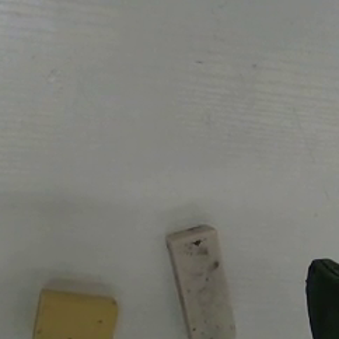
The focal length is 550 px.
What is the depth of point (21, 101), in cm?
21.4
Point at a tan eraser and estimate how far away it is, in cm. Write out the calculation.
Position in the image: (76, 322)
Endpoints: (35, 317), (115, 328)
Size in pixels = √((115 − 35)² + (328 − 317)²) = 81 px
Real size ≈ 3.3 cm
Depth = focal length × real size / size in pixels = 550 × 3.3 / 81 = 22.4 cm
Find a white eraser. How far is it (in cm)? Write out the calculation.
Position in the image: (200, 289)
Endpoints: (178, 292), (228, 282)
Size in pixels = √((228 − 178)² + (292 − 282)²) = 51 px
Real size ≈ 2.2 cm
Depth = focal length × real size / size in pixels = 550 × 2.2 / 51 = 23.7 cm
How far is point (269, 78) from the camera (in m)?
0.237
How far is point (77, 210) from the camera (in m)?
0.227
